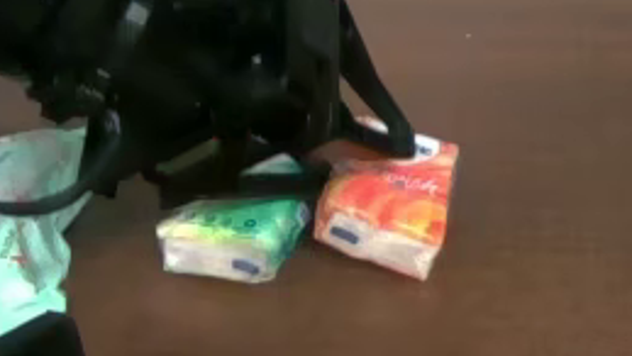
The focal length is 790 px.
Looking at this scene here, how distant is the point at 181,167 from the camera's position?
1.010ft

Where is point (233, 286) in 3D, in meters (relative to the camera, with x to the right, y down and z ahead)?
(-0.033, 0.045, 0.362)

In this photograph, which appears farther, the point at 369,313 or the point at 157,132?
the point at 369,313

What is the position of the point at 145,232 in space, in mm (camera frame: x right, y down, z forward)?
(-76, 24, 398)

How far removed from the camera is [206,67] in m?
0.27

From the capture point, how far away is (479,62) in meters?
0.50

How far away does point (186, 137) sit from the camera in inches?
10.92

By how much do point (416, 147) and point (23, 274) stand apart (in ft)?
0.55

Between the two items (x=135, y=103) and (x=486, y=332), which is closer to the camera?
(x=135, y=103)

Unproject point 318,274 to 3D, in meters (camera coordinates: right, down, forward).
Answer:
(0.003, 0.041, 0.361)

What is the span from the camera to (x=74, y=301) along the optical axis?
1.202 ft

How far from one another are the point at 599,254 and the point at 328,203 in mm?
124

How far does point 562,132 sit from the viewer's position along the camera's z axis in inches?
16.82

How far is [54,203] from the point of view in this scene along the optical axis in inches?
12.00

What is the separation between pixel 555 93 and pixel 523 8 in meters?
0.12

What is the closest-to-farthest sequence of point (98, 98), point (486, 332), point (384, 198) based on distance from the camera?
1. point (98, 98)
2. point (486, 332)
3. point (384, 198)

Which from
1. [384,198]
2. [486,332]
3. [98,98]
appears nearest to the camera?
[98,98]

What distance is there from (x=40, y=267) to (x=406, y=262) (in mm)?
147

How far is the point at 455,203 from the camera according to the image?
390 mm

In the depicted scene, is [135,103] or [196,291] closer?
[135,103]

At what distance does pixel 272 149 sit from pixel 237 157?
12mm

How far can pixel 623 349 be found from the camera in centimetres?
30.7

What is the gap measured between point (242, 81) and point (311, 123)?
2.7cm
